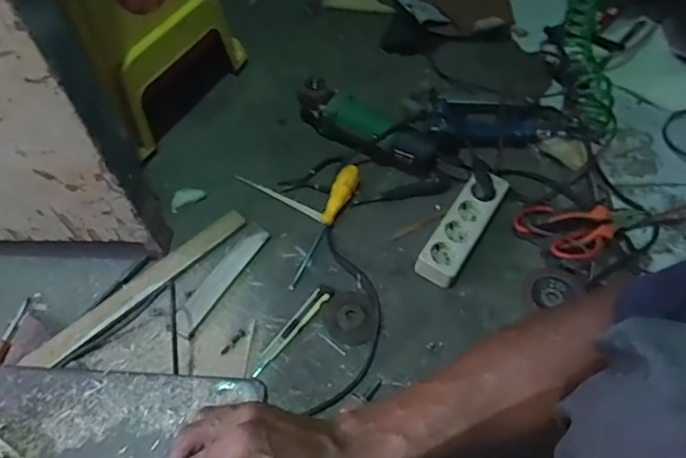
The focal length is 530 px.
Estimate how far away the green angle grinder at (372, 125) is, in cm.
87.8
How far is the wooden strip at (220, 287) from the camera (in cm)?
74.3
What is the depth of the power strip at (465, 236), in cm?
76.9
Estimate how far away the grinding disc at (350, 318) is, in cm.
71.7
